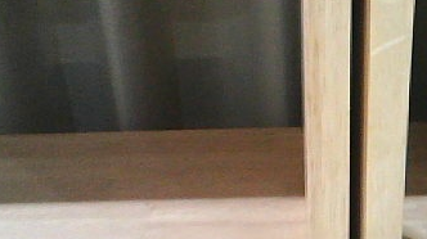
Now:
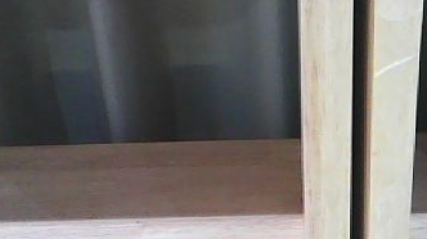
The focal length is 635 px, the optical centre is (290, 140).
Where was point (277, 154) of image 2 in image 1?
[280, 142]
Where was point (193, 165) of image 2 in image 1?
[199, 151]
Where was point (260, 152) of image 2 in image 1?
[263, 140]
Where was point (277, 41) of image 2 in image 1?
[279, 34]
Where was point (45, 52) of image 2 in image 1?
[55, 43]
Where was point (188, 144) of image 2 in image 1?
[193, 132]
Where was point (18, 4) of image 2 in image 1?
out of view
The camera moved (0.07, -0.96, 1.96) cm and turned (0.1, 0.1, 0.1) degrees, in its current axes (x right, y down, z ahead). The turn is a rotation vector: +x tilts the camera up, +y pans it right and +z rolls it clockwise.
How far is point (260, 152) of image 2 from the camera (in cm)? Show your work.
In image 1: (263, 140)
Lens distortion: small
With the camera's turn undone = (263, 140) rotated by (-0.1, -0.1, -0.1) degrees = (262, 141)
Shift in y = 141 − 152 = -11 px
Pixels from centre = 141 − 140 = 1 px
Depth = (focal length × move down − pixels from centre × move ahead) ÷ shift = (635 × (-0.96) − 1 × 1.96) ÷ (-11) = (-609.6 − 1.96) ÷ (-11) = -611.56 ÷ (-11) = 55.6 cm
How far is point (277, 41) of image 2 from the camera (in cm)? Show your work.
In image 1: (279, 34)
Lens distortion: small
With the camera's turn undone = (279, 34) rotated by (-0.1, -0.1, -0.1) degrees = (278, 35)
Shift in y = 35 − 41 = -6 px, too small to triangulate
Depth ≈ 60.9 cm
